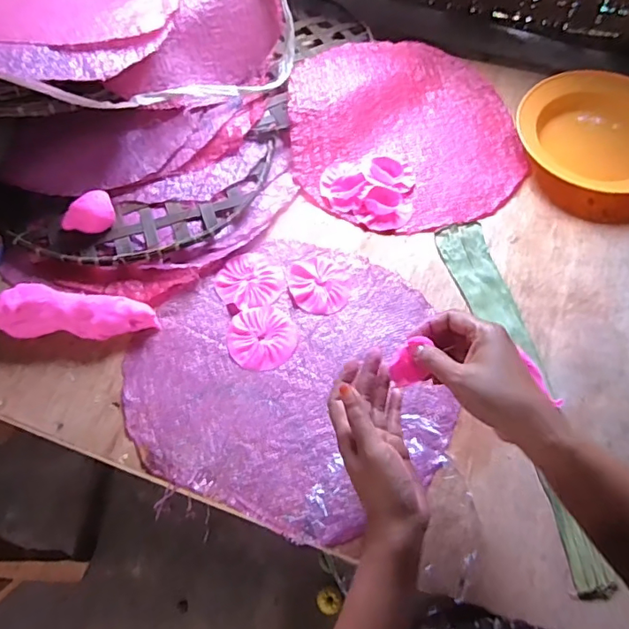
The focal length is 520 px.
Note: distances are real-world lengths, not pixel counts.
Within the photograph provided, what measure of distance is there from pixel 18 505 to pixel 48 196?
1093mm

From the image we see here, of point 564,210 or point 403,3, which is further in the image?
point 403,3

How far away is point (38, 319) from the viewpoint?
1.864ft

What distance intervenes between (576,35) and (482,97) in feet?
0.82

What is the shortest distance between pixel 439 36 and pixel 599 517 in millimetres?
888

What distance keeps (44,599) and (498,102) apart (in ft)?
4.65

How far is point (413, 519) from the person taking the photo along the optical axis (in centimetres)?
40.4

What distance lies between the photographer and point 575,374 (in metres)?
0.58

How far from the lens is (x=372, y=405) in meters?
0.48

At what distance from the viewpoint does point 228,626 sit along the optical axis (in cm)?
127.6

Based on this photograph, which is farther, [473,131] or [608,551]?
[473,131]

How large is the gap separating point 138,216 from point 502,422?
0.49 m

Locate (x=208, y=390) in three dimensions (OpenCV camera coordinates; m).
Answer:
(-0.114, 0.083, 0.569)

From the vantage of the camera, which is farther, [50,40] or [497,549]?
[50,40]

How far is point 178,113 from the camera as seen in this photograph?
0.71 m

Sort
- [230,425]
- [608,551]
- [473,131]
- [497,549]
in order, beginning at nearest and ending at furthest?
[608,551] < [497,549] < [230,425] < [473,131]

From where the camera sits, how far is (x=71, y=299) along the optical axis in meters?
0.57

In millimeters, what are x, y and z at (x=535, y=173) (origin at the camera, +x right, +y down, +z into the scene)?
(299, -190, 709)

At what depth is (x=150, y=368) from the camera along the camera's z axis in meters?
0.58

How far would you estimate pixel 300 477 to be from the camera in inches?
20.67

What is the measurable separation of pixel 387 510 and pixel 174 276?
0.37 meters

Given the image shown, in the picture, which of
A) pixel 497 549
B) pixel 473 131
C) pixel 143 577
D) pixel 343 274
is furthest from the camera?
pixel 143 577

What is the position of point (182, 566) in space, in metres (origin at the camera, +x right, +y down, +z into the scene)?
(-0.330, 0.631, 1.313)
